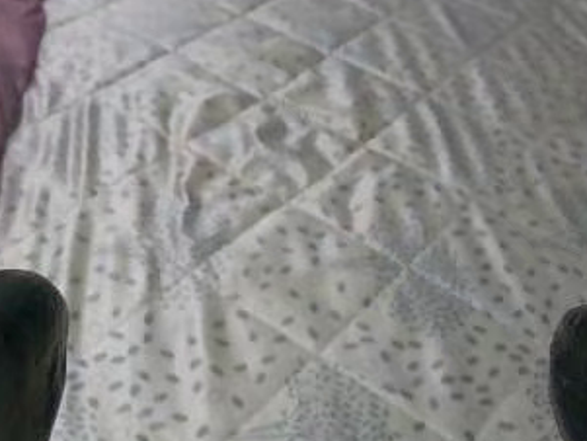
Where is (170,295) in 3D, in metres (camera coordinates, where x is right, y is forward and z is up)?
(-0.075, 0.479, -0.046)

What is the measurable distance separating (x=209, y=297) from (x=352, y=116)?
9.09 inches

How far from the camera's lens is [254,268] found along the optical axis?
506 millimetres

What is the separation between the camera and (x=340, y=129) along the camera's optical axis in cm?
63.1

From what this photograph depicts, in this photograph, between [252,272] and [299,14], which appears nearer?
[252,272]

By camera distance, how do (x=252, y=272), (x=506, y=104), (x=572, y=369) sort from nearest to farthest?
(x=572, y=369), (x=252, y=272), (x=506, y=104)

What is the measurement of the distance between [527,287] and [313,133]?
0.20 m

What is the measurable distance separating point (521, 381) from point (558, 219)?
16.1 centimetres

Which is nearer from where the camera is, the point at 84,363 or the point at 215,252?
the point at 84,363

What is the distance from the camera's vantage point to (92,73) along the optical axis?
25.50 inches

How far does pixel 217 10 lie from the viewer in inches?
29.39

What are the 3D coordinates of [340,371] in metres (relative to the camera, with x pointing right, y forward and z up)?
(0.026, 0.453, -0.087)

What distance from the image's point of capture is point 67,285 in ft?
1.56

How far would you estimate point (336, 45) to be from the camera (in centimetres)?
72.7

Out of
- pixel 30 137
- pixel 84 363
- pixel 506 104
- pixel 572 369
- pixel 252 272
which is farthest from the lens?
pixel 506 104

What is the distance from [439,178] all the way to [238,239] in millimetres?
168

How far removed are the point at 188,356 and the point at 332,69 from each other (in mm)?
337

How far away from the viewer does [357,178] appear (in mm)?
587

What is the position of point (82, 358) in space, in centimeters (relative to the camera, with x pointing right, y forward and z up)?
(-11.8, 43.7, -7.7)

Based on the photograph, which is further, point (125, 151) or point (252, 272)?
point (125, 151)

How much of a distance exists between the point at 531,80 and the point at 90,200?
412mm

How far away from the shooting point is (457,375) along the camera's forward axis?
460 mm

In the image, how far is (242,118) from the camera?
0.63 m
